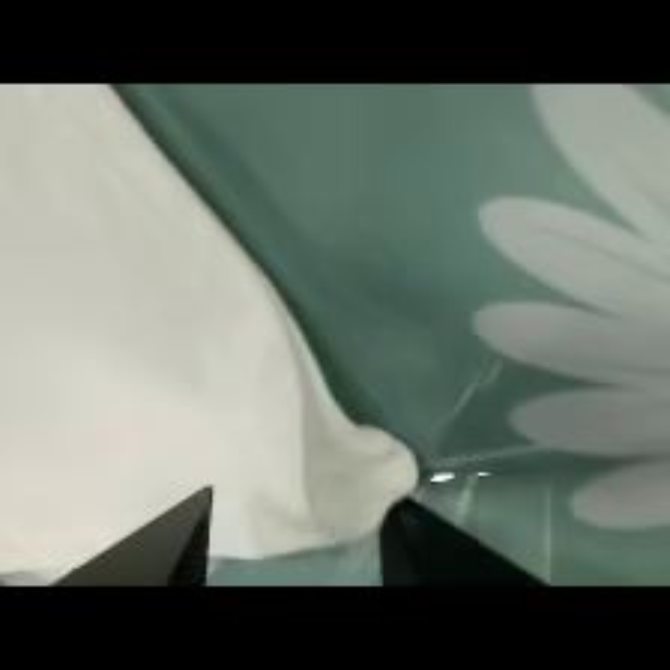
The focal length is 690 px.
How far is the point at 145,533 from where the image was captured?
0.511 feet

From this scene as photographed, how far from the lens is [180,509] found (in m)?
0.174
